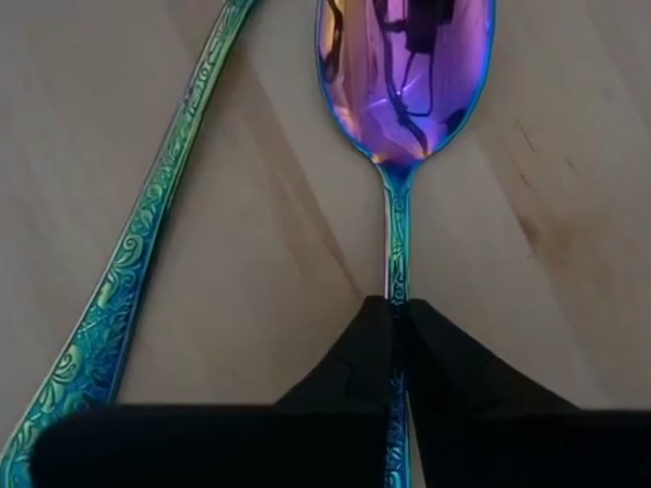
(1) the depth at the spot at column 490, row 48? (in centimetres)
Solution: 9.8
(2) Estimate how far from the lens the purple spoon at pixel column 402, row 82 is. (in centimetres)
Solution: 9.8
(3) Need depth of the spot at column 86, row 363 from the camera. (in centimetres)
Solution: 10.6
